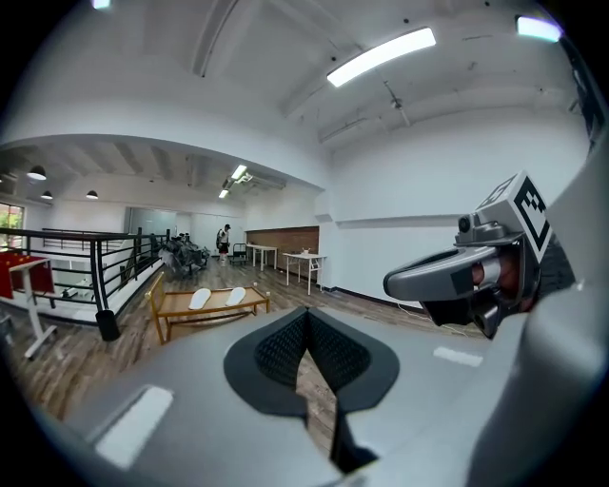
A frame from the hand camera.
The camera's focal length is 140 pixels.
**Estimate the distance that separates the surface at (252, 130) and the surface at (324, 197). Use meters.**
~1.777 meters

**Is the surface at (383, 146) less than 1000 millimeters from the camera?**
No

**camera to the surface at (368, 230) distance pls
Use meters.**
~2.507 meters

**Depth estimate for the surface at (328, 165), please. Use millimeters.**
~2887 millimeters

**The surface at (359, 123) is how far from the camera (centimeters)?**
~195.6 centimeters

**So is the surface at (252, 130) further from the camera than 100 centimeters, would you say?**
Yes

